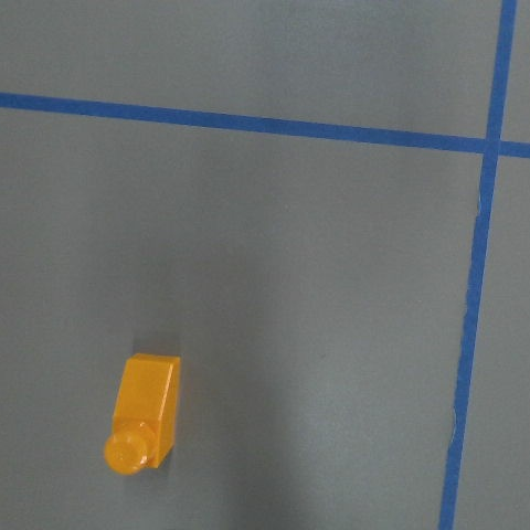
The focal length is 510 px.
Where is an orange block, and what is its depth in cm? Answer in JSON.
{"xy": [140, 441], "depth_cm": 30.7}
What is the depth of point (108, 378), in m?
0.356
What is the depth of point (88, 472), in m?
0.360
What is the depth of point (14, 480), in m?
0.360
